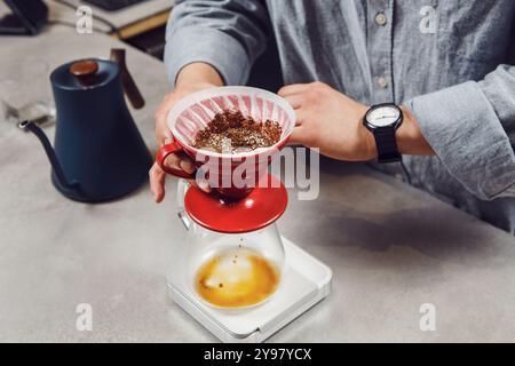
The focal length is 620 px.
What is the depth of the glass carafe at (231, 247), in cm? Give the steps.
Opposite edges: (254, 188), (254, 307)
Actual size ≈ 18.8 cm
Size in pixels = 307 − 188 = 119 px
Distance = focal length × actual size / size in pixels = 620 × 18.8 / 119 = 97.9 cm
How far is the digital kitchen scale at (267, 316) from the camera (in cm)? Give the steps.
Opposite edges: (187, 312), (330, 268)
Actual size ≈ 22.8 cm
Size in pixels = √((330 − 187)² + (312 − 268)²) = 150 px
Distance = focal length × actual size / size in pixels = 620 × 22.8 / 150 = 94.2 cm
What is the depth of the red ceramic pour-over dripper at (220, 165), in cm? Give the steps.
Opposite edges: (166, 122), (295, 122)
Actual size ≈ 18.0 cm
Size in pixels = 295 − 166 = 129 px
Distance = focal length × actual size / size in pixels = 620 × 18.0 / 129 = 86.5 cm
